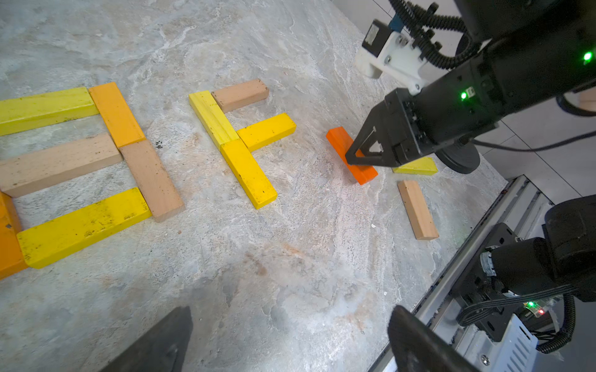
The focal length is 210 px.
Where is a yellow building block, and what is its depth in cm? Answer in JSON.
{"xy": [257, 186], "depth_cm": 25.1}
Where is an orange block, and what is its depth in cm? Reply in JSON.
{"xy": [340, 140], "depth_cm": 32.1}
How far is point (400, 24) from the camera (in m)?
0.211
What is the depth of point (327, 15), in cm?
56.2
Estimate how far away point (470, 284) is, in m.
0.281
